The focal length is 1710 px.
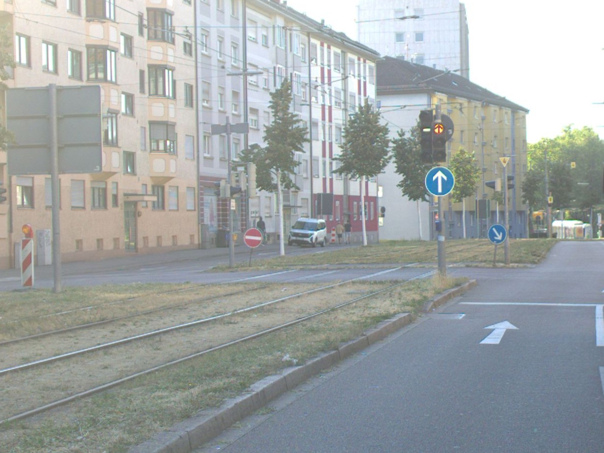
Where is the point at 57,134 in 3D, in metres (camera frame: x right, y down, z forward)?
(-5.07, -1.90, 35.76)

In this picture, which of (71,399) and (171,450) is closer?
(171,450)

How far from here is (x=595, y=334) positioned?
76.4 ft

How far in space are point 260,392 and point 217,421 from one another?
1953 mm

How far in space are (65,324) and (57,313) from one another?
288 centimetres

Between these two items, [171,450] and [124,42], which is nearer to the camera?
[171,450]

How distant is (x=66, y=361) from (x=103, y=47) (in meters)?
57.8

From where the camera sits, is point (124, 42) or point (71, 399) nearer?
point (71, 399)

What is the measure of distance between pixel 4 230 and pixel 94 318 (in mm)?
36738

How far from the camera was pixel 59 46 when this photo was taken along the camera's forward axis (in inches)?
2736

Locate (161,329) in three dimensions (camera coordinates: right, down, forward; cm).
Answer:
(-199, 145, 2438)

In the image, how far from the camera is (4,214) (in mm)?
62994

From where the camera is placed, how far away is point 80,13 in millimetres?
72291

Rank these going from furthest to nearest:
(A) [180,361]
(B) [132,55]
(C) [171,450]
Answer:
(B) [132,55], (A) [180,361], (C) [171,450]

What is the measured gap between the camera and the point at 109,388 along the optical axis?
15.4 metres

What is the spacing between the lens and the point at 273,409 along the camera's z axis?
13509mm

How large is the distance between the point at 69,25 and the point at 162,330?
159 ft

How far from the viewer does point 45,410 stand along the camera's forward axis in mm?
13718

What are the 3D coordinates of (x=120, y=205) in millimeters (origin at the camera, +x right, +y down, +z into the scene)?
(-8205, -934, 77741)

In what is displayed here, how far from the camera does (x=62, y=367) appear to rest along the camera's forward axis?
17566 mm

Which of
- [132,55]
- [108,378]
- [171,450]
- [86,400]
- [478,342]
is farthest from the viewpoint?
[132,55]

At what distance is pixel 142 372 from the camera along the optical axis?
17.0 meters

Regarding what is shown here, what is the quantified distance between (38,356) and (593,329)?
861cm
